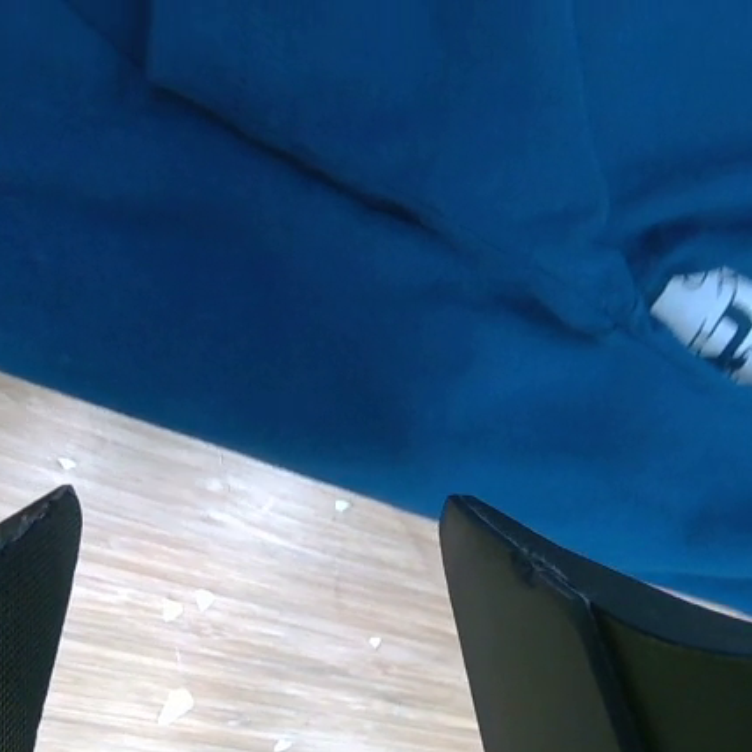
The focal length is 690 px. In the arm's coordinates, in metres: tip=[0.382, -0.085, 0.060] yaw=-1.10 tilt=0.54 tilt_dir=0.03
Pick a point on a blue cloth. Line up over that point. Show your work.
Blue cloth: at (352, 241)
Spot straight below the gripper: (234, 449)
Error right in the image ~ 0.031 m
Error up in the image ~ 0.052 m
Image right, in the arm's axes = (cos(yaw), sin(yaw)) = (cos(-1.10), sin(-1.10)) = (0.454, -0.891)
Image up, in the arm's axes = (-sin(yaw), cos(yaw)) = (0.891, 0.454)
Move = error right * image right + error up * image up = 0.031 * (0.454, -0.891) + 0.052 * (0.891, 0.454) = (0.060, -0.004) m
Target = tip + move = (0.382, -0.085) + (0.060, -0.004) = (0.442, -0.089) m
Distance to move = sqrt(0.060**2 + (-0.004)**2) = 0.060 m
Lined up already (within 0.02 m)? 0.060 >= 0.02, so no
